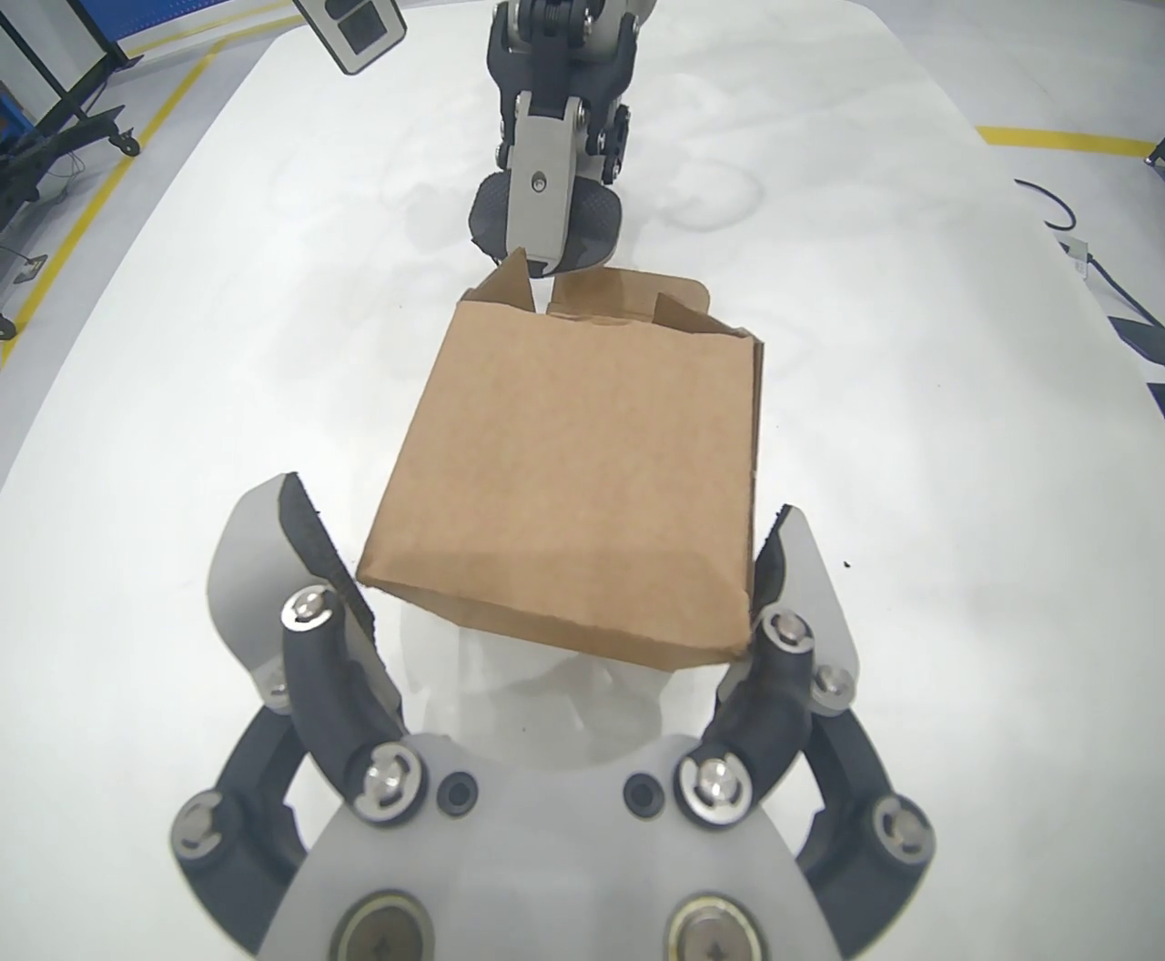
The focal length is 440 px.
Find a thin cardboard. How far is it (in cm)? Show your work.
Pixel: (568, 495)
Edge pixels: (413, 418), (753, 491)
Size in pixels = sqrt((753 - 413)^2 + (491 - 418)^2) = 348 px
True size ≈ 7.9 cm
Depth = focal length * true size / size in pixels = 440 * 7.9 / 348 = 10.0 cm
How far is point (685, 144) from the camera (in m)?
0.28
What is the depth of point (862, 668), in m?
0.15
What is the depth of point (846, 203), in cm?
24.9
